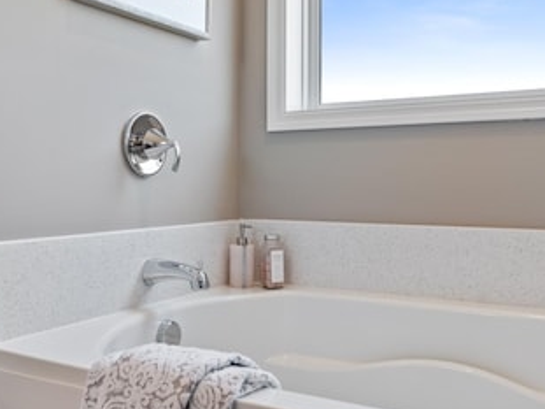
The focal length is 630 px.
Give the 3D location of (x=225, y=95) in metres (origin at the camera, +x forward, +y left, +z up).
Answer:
(2.12, 0.16, 0.37)

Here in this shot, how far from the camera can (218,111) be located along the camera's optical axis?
208 centimetres

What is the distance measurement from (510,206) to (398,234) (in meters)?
0.32

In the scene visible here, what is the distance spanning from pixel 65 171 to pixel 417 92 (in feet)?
3.78

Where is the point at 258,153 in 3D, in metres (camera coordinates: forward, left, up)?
(2.17, 0.05, 0.18)

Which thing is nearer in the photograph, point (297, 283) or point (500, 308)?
point (500, 308)

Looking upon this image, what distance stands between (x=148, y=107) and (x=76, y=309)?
0.60 metres

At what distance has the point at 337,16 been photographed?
219 cm

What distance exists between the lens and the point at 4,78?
132cm

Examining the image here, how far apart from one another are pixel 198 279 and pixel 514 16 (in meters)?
1.23

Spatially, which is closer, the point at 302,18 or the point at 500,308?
the point at 500,308

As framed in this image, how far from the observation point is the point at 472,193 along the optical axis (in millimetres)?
1838

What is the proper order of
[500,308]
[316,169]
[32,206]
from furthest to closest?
1. [316,169]
2. [500,308]
3. [32,206]

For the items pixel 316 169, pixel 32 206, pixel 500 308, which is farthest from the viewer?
pixel 316 169

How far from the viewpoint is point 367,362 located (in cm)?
180

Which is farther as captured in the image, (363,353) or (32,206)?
(363,353)

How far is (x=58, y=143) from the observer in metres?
1.46

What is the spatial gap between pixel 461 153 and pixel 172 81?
87 cm

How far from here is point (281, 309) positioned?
6.22 feet

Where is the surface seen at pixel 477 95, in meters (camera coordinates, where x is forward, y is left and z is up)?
(1.83, -0.58, 0.31)

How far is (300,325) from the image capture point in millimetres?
1889

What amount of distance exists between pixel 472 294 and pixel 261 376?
3.25 feet

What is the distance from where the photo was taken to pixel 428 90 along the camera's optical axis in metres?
2.03
